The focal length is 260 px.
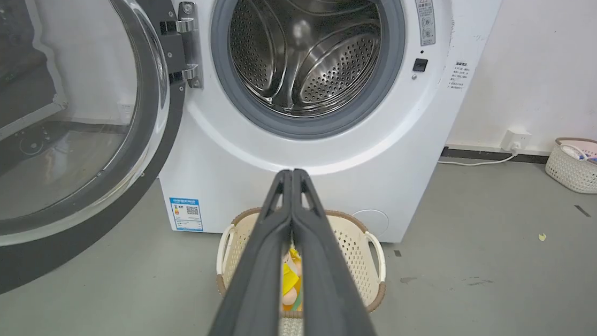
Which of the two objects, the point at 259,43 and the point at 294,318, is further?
the point at 259,43

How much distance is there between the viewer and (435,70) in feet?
1.526

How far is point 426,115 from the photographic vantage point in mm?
496

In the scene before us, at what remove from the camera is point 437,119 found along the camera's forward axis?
19.68 inches

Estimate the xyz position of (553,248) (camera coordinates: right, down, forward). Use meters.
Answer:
(0.770, 0.244, 0.759)

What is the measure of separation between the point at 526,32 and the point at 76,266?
1.552 metres

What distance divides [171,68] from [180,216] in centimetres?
37.6

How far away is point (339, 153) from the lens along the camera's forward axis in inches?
22.06

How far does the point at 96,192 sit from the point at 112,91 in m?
0.131

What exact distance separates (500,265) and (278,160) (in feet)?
2.207

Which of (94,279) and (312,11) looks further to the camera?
(312,11)

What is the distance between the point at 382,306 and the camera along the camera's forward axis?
585 millimetres

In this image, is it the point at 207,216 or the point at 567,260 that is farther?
the point at 567,260

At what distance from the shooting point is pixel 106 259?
622 mm

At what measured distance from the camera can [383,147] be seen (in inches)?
21.26

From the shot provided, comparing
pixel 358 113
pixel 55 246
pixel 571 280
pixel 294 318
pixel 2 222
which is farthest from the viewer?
pixel 571 280

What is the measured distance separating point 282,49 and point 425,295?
2.494 ft

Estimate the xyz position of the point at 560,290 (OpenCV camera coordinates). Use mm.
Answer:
(671, 316, 640)

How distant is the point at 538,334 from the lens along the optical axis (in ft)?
1.802

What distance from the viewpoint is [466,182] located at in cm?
102.0

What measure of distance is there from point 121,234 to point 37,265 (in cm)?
41.5

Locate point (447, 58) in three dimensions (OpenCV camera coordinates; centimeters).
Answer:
(25.5, -18.9, 43.8)

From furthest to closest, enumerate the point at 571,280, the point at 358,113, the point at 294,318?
the point at 571,280 > the point at 358,113 > the point at 294,318
